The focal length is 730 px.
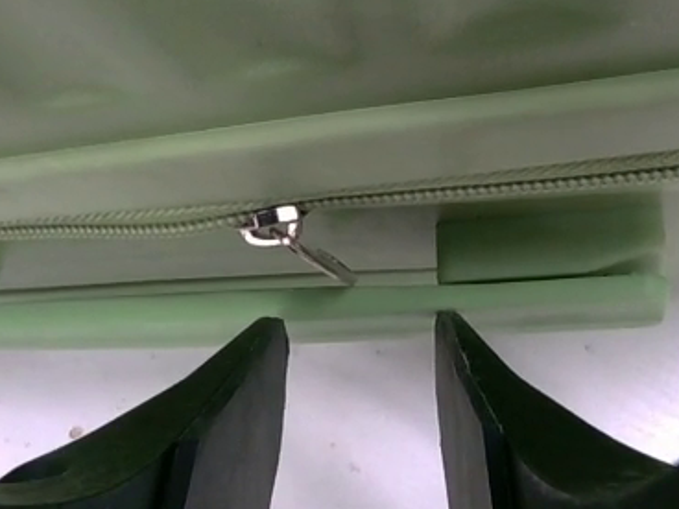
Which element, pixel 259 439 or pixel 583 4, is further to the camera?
pixel 259 439

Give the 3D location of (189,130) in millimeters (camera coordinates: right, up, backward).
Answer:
(-24, 21, -120)

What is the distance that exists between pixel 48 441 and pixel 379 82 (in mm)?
220

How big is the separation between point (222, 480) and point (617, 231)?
0.09 metres

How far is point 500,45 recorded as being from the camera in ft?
0.32

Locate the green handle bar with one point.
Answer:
(235, 316)

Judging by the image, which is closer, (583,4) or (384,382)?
(583,4)

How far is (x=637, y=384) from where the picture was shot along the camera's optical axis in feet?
0.69

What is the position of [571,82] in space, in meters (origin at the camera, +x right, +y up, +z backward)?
(0.033, 0.025, -0.102)

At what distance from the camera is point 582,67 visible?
3.89 inches

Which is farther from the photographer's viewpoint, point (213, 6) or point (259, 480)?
point (259, 480)

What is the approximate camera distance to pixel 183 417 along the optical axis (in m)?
0.09

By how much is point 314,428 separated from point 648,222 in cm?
13.7

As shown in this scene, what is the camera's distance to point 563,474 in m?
0.07

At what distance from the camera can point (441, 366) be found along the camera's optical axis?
0.13m

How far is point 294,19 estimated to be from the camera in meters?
0.10

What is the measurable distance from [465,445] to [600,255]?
62 millimetres

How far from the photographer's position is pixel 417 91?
10.7cm
